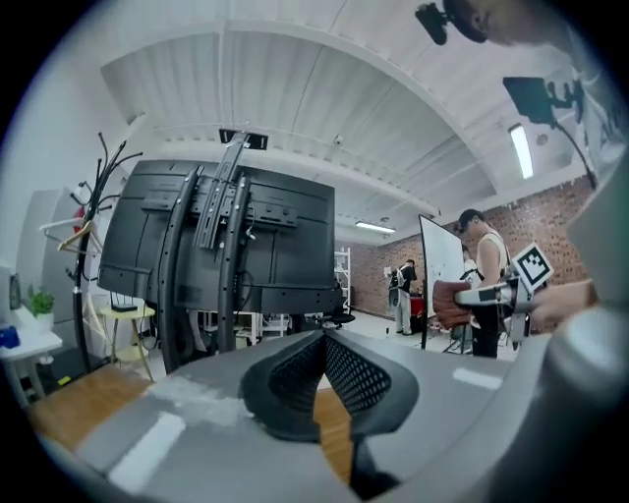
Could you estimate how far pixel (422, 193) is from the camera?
~2.52 m

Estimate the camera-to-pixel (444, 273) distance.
~1.16 m

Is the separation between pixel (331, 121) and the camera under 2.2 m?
yes

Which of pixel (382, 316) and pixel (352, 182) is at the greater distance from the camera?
pixel (382, 316)

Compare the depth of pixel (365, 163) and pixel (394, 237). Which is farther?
pixel (394, 237)

